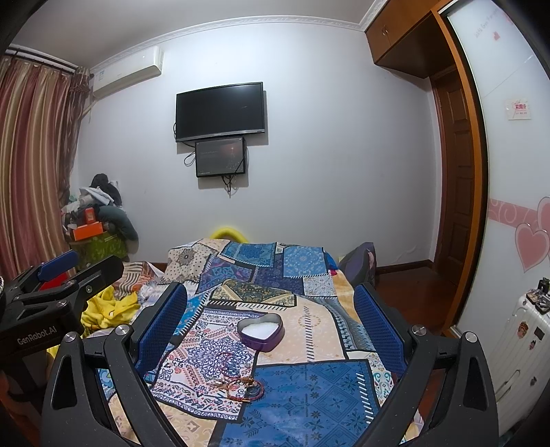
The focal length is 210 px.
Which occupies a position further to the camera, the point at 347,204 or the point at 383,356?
the point at 347,204

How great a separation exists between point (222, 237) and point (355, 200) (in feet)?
3.781

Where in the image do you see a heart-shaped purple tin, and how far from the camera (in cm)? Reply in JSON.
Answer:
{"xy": [261, 330], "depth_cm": 42.1}

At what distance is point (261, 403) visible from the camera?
0.778ft

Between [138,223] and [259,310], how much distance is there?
5.586 feet

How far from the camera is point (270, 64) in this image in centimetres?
140.5

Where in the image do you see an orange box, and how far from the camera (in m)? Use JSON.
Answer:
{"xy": [88, 230], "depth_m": 1.231}

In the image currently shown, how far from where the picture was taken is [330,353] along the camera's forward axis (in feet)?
1.094

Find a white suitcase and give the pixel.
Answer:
[525, 330]

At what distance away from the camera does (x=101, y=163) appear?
1.580m

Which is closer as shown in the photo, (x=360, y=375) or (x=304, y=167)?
(x=360, y=375)

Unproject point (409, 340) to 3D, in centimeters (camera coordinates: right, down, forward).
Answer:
(5.7, 4.6, 6.3)

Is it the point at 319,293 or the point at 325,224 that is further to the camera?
the point at 325,224

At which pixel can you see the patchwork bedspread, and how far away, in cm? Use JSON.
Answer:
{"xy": [309, 399], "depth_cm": 23.4}

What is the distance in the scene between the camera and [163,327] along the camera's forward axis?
0.081 meters

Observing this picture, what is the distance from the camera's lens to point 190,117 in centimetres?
144.8

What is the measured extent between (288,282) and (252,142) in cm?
116.4

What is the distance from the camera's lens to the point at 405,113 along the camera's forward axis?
1.469m

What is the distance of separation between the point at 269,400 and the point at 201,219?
5.261 feet

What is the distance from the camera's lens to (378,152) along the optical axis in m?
1.568

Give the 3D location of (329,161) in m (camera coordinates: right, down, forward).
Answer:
(0.490, -0.525, 1.596)
